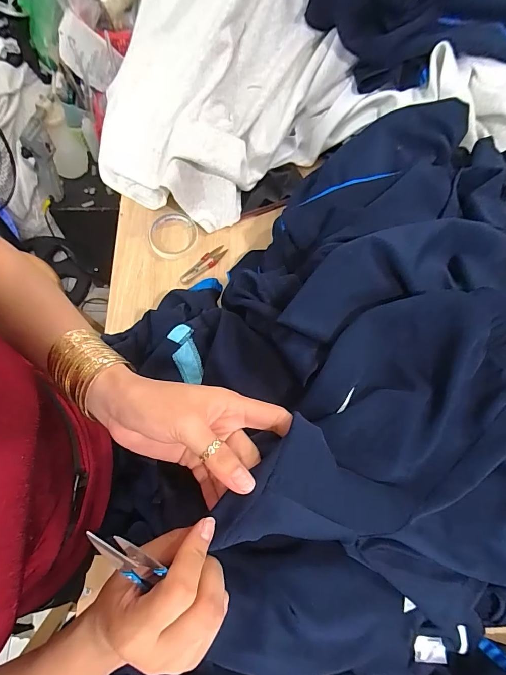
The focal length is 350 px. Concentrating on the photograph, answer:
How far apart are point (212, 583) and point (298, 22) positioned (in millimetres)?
779

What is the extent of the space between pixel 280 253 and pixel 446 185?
0.23m

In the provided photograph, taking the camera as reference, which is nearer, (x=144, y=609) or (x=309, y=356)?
(x=144, y=609)

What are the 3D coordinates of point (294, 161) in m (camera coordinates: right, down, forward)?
(0.067, -0.306, 0.739)

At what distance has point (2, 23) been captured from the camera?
132.7cm

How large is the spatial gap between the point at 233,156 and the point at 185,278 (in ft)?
0.66

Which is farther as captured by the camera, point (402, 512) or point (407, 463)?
point (407, 463)

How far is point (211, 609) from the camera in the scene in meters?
0.16

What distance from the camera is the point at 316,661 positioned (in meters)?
0.32

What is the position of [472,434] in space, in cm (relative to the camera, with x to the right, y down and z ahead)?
(22.2, 10.8, 37.2)

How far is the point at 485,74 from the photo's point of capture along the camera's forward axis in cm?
64.8

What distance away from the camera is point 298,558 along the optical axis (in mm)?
343

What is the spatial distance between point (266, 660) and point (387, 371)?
0.33 meters

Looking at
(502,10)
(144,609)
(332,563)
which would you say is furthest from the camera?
(502,10)

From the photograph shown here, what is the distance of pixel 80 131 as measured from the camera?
1.10m

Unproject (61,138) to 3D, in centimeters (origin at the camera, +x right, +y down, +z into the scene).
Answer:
(-55.1, -53.1, 106.8)

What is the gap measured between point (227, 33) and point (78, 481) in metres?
0.68

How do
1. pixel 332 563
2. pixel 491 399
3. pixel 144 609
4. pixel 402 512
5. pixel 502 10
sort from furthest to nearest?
pixel 502 10 > pixel 491 399 > pixel 332 563 > pixel 402 512 > pixel 144 609

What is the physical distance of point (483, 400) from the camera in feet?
1.24

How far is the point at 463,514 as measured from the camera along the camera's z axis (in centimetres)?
35.1

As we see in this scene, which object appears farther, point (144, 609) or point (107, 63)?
point (107, 63)

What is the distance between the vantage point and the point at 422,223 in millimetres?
447

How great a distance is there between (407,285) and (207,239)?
38.4cm
